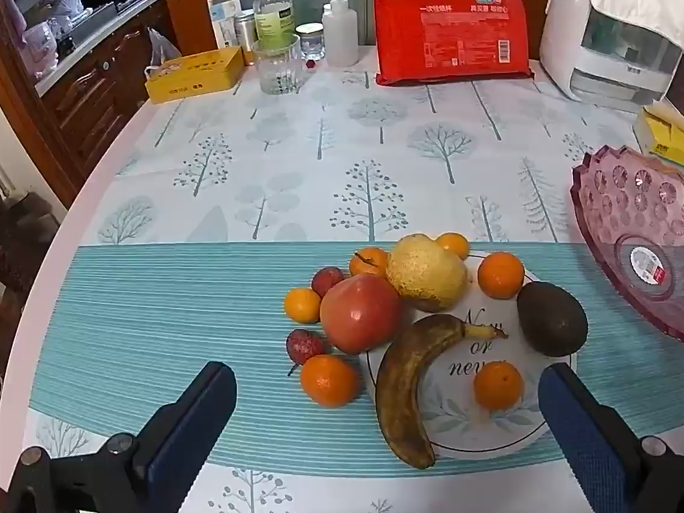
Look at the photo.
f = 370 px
> Of the yellow pear or the dark avocado, which one would someone be wrong to call the one on the right in this photo?
the yellow pear
> Setting something down next to the brown overripe banana but not between the dark avocado and the brown overripe banana, which side of the brown overripe banana should it go, left or right?
left
> Towing the red packet at (x=451, y=37) and the brown overripe banana away from the lens together, is the brown overripe banana the trailing one?
yes
> With image rows numbered from the top starting at zero, is the row number of the yellow pear smaller than that of the red packet at (x=451, y=37)?
no
> Moving at the same steady speed straight from the camera, which could the gripper reach last, the red packet at (x=451, y=37) or the dark avocado?
the red packet
